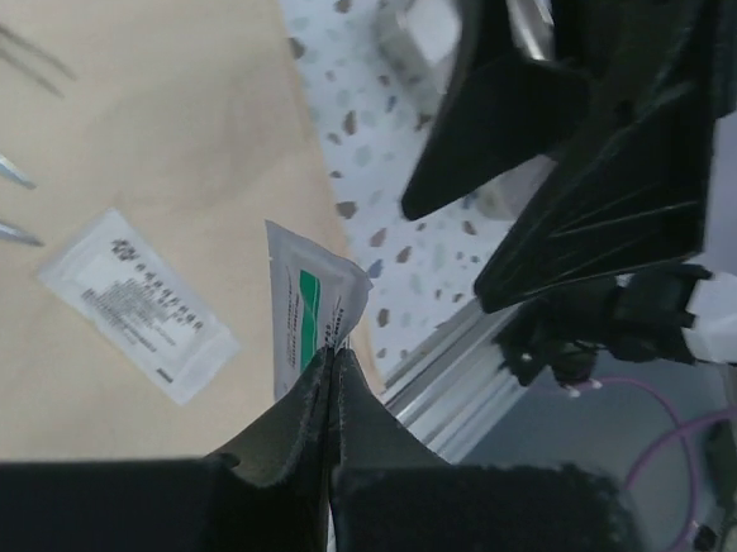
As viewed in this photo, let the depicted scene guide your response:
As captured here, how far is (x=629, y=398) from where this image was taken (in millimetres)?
641

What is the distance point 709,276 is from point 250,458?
1.505ft

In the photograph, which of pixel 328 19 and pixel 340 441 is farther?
pixel 328 19

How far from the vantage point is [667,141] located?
6.26 inches

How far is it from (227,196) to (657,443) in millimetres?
677

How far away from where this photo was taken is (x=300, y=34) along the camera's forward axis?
365 mm

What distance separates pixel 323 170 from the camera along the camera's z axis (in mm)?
378

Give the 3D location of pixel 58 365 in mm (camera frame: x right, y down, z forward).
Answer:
(-184, 53, 290)

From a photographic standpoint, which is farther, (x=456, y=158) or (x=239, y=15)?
(x=239, y=15)

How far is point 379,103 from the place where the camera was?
408 mm

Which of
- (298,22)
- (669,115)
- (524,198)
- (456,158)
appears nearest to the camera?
(669,115)

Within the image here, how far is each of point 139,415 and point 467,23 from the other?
0.296 meters

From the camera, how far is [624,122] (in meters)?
0.145

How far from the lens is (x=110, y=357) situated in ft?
1.001

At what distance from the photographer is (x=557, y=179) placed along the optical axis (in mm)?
162

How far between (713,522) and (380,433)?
973 millimetres

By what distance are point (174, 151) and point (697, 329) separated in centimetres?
41.5

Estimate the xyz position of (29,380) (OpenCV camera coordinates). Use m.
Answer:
(-0.197, 0.061, 0.282)

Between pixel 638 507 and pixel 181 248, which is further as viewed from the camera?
pixel 638 507

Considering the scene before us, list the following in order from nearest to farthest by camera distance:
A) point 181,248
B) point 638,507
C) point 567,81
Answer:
1. point 567,81
2. point 181,248
3. point 638,507

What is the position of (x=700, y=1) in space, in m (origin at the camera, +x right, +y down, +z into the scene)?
(0.085, -0.070, 0.125)

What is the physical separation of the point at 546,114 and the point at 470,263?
0.837 ft

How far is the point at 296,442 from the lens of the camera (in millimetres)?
79
